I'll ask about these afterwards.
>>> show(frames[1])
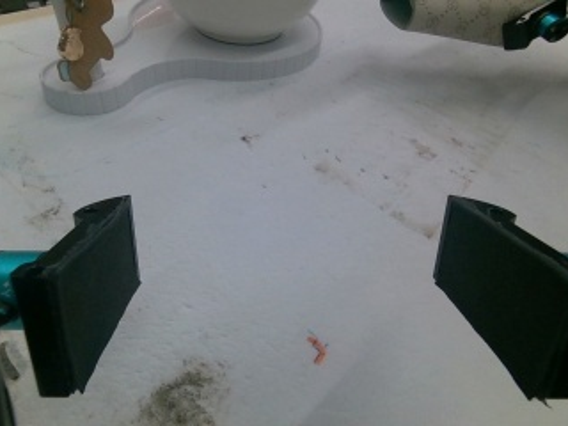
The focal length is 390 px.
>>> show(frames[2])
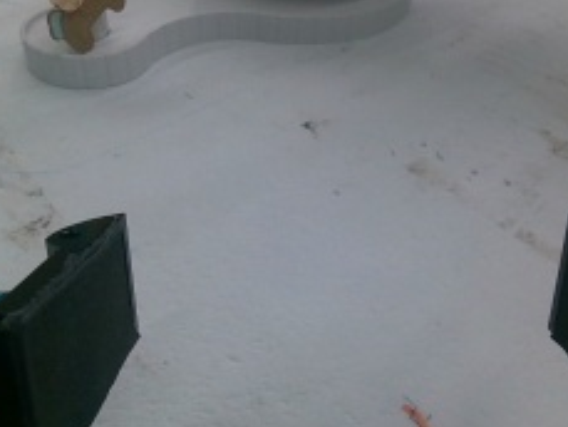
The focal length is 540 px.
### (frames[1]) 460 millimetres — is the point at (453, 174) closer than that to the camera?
yes

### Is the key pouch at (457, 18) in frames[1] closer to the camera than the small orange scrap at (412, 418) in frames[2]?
no

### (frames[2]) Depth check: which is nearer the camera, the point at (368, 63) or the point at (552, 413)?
the point at (552, 413)

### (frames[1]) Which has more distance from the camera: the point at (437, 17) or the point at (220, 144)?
the point at (437, 17)

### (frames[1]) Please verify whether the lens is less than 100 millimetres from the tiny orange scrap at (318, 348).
no

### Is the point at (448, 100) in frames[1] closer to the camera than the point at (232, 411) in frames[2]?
no

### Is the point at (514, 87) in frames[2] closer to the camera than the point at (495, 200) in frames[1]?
no

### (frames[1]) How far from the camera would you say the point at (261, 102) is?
275 millimetres

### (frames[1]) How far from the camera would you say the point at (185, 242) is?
176 millimetres

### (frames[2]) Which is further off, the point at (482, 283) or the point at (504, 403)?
the point at (482, 283)

